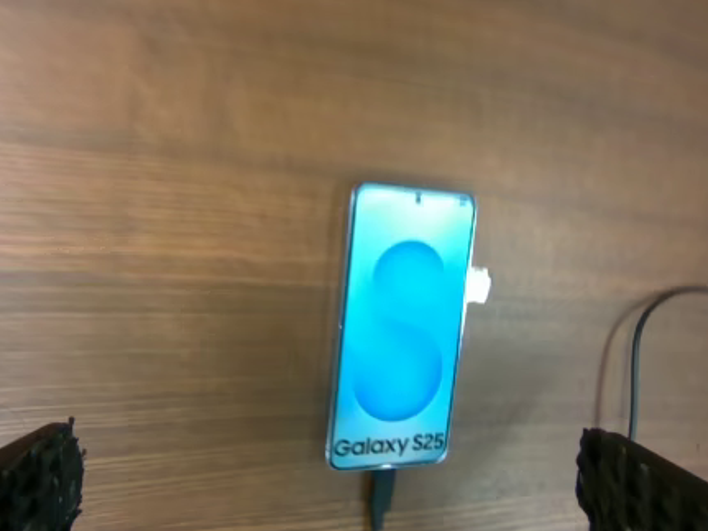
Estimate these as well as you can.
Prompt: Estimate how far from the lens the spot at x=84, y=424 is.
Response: Approximately 22.7 cm.

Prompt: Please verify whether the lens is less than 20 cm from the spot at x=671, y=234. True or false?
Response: False.

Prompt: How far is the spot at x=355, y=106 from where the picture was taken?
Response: Approximately 25.8 cm.

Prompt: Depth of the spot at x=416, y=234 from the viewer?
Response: Approximately 26.9 cm.

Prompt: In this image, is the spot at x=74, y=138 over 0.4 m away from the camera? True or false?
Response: False.

